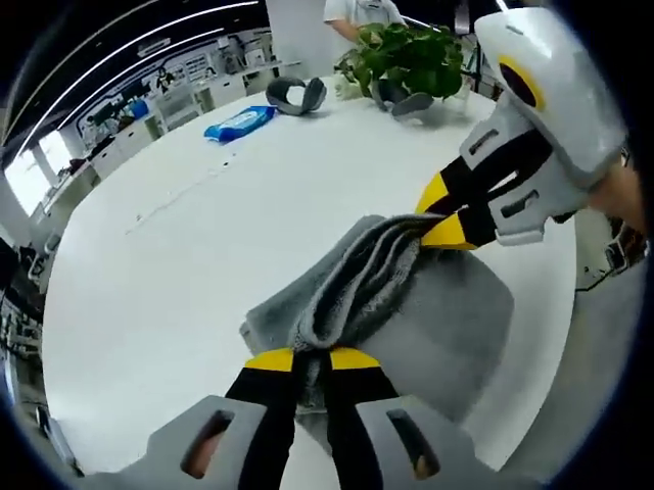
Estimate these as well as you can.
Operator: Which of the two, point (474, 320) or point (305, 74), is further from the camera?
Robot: Point (305, 74), by depth.
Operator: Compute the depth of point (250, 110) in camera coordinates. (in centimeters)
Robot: Maybe 49.0 centimetres.
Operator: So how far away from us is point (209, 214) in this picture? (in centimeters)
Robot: The camera is 27.4 centimetres from point (209, 214).
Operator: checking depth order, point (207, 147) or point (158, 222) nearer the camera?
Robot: It's point (158, 222).
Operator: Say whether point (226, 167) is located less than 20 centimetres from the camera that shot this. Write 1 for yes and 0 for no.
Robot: 0
